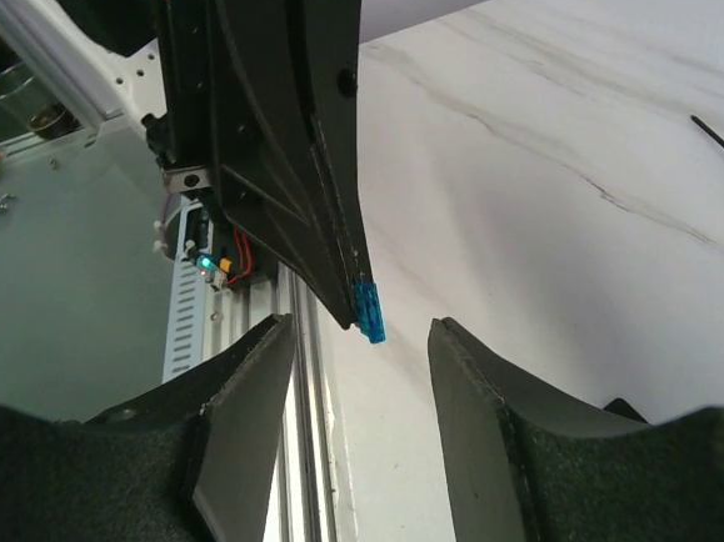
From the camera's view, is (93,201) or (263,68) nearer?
(263,68)

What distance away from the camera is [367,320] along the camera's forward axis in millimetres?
160

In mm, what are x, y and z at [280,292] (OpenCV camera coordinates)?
(-78, 21, 475)

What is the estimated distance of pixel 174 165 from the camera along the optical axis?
19.6cm

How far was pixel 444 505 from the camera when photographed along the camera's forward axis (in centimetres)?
33.3

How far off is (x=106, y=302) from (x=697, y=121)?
62.2 centimetres

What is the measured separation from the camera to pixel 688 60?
0.49 meters

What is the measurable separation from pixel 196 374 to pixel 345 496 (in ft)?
0.97

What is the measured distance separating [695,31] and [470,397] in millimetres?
609

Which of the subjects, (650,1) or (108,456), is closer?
(108,456)

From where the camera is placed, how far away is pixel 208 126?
194 millimetres

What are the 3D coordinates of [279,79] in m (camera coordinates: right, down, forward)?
(-0.026, -0.061, 0.154)

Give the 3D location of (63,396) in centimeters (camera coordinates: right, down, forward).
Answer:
(-29.3, 12.3, 48.4)

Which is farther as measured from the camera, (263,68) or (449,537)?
(449,537)

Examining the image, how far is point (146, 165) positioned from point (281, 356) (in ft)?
2.05

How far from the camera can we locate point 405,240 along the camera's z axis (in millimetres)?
467

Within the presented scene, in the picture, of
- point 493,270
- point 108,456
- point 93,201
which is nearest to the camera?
point 108,456

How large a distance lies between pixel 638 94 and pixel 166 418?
1.822 ft

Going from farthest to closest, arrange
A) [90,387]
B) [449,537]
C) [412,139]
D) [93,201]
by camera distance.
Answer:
[93,201]
[412,139]
[90,387]
[449,537]

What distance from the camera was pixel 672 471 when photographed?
38 mm

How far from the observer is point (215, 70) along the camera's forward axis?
164mm

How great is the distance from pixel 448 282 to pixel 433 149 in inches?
6.78

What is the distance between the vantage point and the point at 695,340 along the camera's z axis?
344 mm
